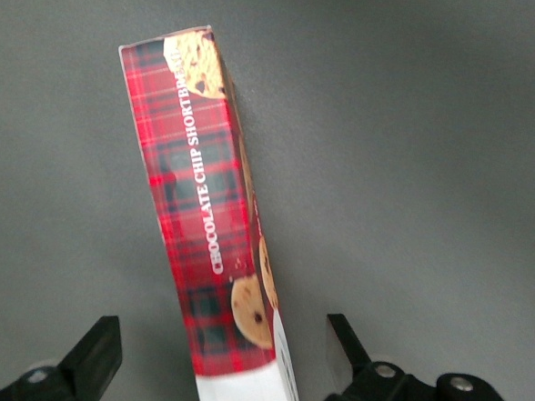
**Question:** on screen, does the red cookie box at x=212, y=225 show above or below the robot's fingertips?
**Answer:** above

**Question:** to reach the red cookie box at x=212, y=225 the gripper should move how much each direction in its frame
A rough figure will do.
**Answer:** left by 0.00 m; up by 0.05 m; back by 0.01 m

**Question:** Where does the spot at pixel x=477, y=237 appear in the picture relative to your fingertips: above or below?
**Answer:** above

